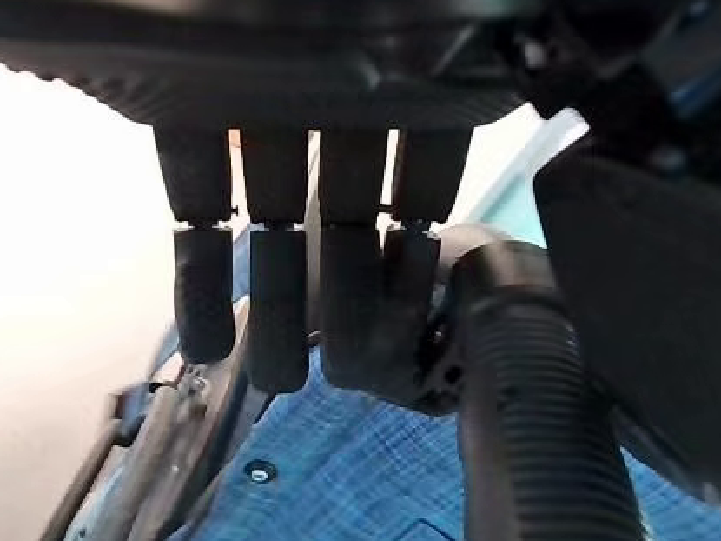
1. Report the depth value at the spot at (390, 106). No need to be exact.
8cm.
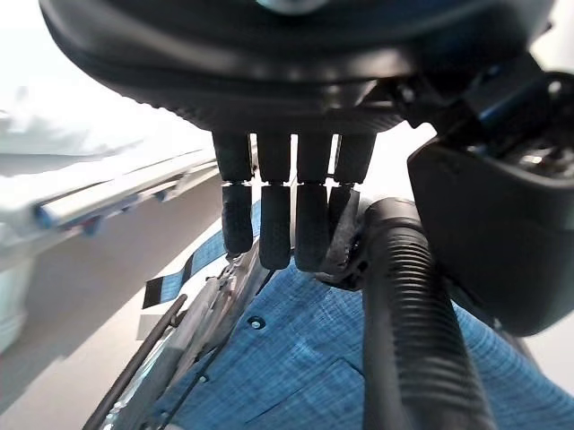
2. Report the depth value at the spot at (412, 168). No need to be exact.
7cm.
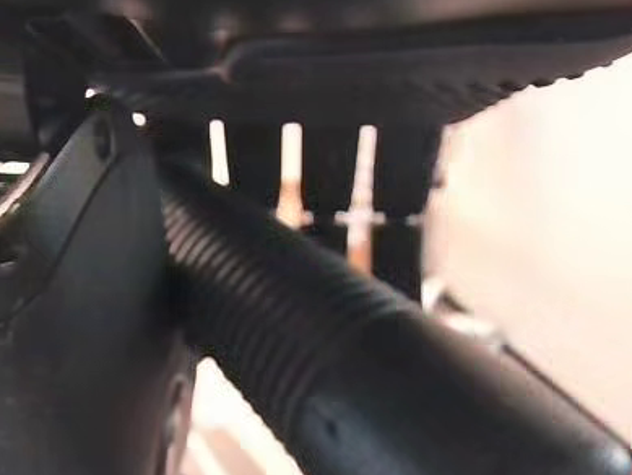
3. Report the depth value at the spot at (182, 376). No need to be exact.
9cm.
